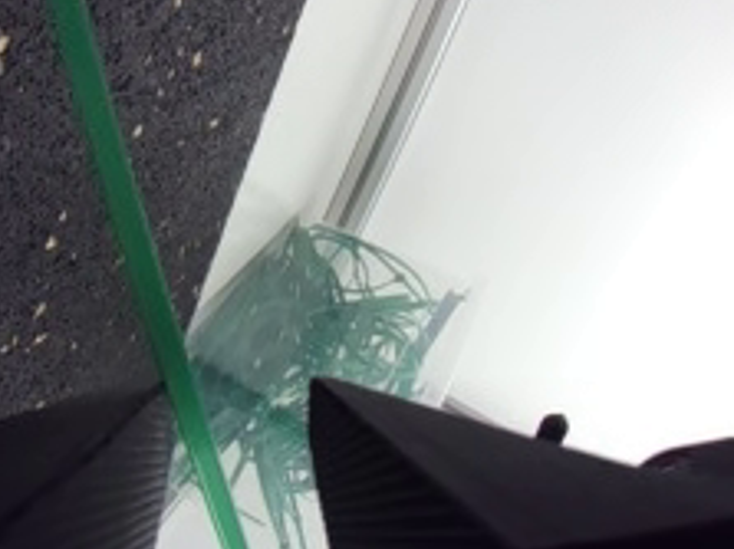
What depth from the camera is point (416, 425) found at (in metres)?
0.081

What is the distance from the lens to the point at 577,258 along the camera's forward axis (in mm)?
775

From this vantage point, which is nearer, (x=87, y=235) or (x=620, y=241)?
(x=87, y=235)

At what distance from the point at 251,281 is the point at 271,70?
24.7 centimetres

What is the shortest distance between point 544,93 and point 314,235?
0.268m

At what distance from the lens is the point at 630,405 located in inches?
33.08

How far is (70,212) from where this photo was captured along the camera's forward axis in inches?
9.10

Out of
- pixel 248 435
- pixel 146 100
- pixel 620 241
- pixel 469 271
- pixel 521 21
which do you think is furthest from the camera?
pixel 469 271

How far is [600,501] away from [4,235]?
191mm

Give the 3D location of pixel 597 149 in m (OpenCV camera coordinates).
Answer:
(0.231, -0.118, 0.713)

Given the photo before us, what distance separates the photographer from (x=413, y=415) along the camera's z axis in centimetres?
8.5

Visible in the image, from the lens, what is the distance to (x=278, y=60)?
0.344m

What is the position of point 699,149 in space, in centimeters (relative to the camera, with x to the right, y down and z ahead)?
(32.9, -11.3, 67.7)

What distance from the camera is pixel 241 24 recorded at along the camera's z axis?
0.917 feet

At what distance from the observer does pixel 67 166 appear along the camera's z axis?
21.3 cm

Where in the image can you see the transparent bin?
(334, 353)

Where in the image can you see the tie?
(93, 70)

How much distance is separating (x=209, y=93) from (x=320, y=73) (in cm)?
21.2

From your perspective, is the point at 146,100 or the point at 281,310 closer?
the point at 146,100
